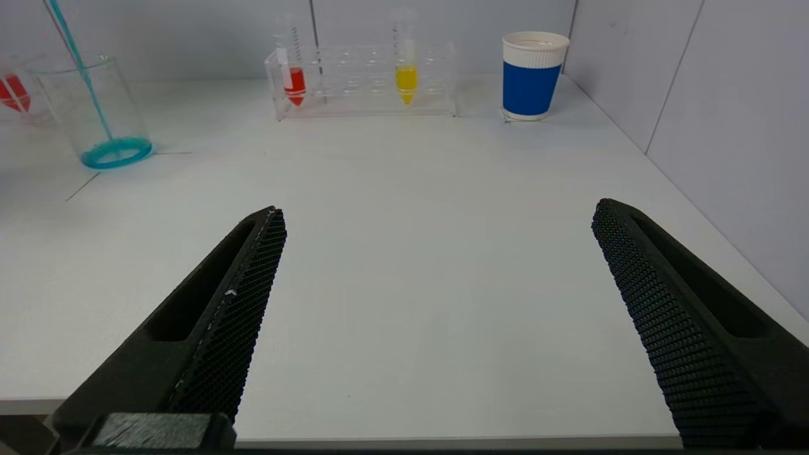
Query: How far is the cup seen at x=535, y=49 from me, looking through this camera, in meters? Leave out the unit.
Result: 0.459
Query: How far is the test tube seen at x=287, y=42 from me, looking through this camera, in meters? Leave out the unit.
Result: 0.493
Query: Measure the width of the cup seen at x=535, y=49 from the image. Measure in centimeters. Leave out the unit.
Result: 6.3
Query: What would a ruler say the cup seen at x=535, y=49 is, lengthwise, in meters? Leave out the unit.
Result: 0.109
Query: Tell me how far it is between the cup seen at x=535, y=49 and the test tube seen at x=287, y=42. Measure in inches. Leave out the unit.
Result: 11.4
